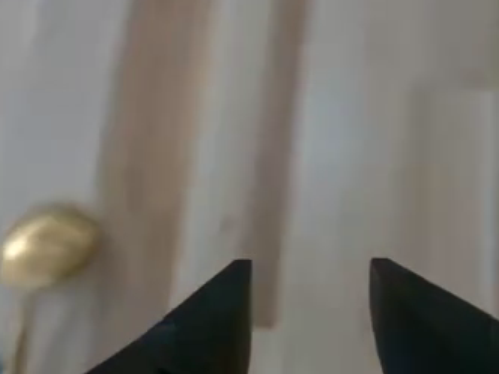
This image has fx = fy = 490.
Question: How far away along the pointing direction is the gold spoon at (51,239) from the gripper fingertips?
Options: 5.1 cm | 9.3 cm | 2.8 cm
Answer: 9.3 cm

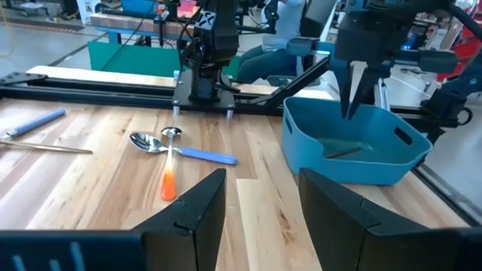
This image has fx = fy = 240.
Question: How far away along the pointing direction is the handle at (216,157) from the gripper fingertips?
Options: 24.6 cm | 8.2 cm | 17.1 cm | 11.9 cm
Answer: 24.6 cm

